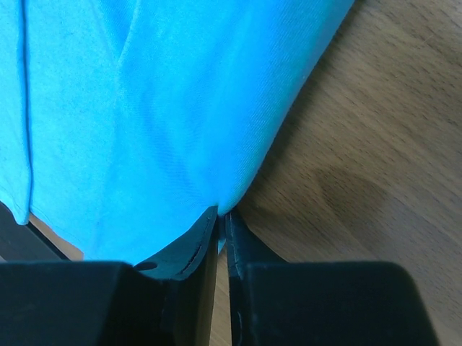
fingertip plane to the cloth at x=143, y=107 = 3.4 centimeters
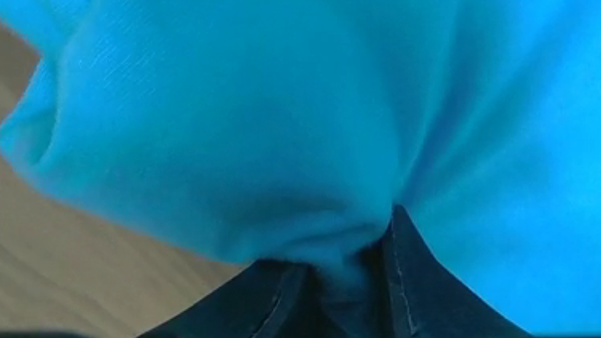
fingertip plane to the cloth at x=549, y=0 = 2.8 centimeters
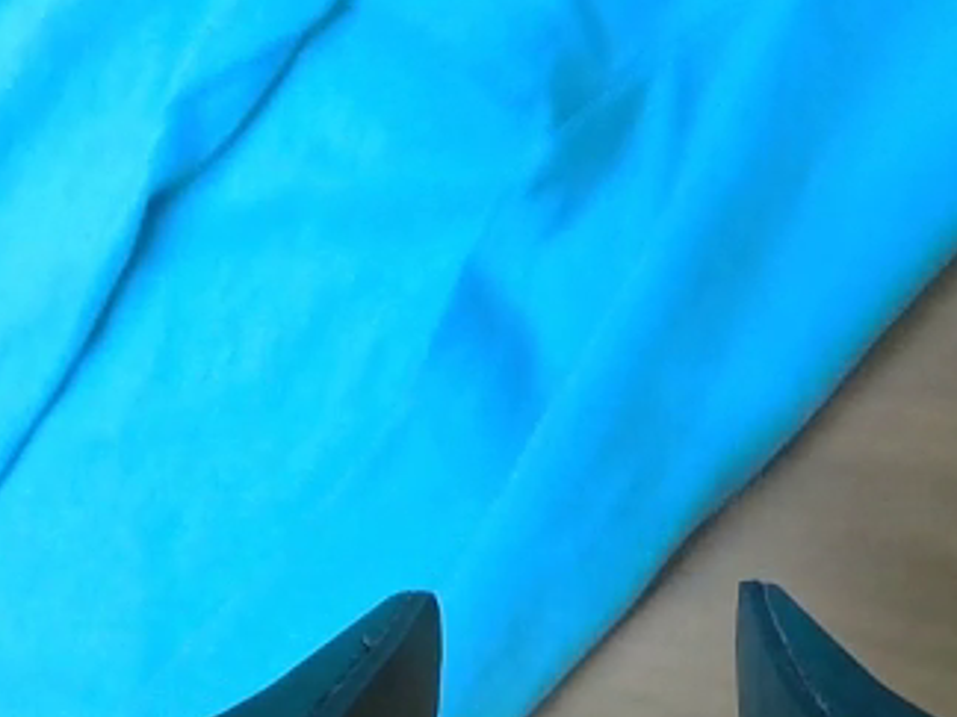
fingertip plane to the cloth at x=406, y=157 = 12.0 centimeters
